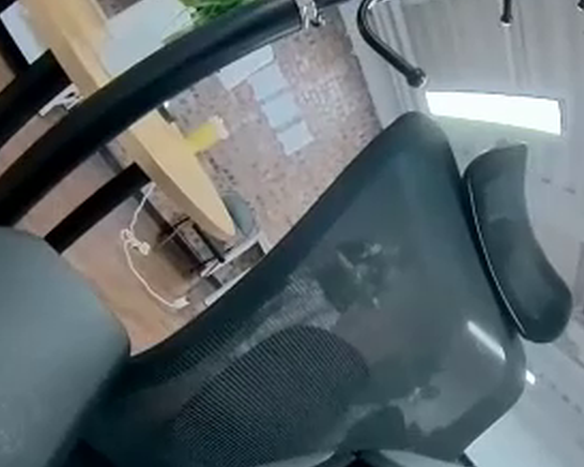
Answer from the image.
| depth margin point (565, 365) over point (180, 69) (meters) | 1.92 |
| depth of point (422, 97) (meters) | 2.41 |
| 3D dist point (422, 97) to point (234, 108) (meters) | 1.47 |
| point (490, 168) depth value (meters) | 0.36 |
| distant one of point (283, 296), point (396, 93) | point (396, 93) |
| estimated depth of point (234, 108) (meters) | 2.48 |
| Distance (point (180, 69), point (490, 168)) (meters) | 0.36 |
